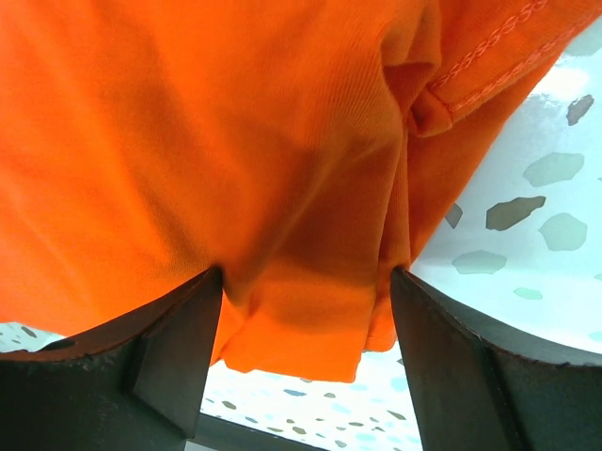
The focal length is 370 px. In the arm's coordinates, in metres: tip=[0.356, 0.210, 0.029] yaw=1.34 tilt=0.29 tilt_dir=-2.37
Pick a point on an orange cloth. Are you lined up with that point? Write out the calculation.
Orange cloth: at (287, 143)
Where the gripper would land: (305, 275)
Error right in the picture ≈ 0.000 m
Error up in the picture ≈ 0.068 m
Picture right, in the arm's axes = (cos(yaw), sin(yaw)) = (cos(1.34), sin(1.34)) = (0.229, 0.973)
Picture up, in the arm's axes = (-sin(yaw), cos(yaw)) = (-0.973, 0.229)
Move = error right × picture right + error up × picture up = 0.000 × (0.229, 0.973) + 0.068 × (-0.973, 0.229) = (-0.066, 0.016) m
Goal = tip + move = (0.356, 0.210) + (-0.066, 0.016) = (0.290, 0.226) m
Length of the move = √((-0.066)² + 0.016²) = 0.068 m
Lined up (within 0.02 m)? 0.068 ≥ 0.02, so no
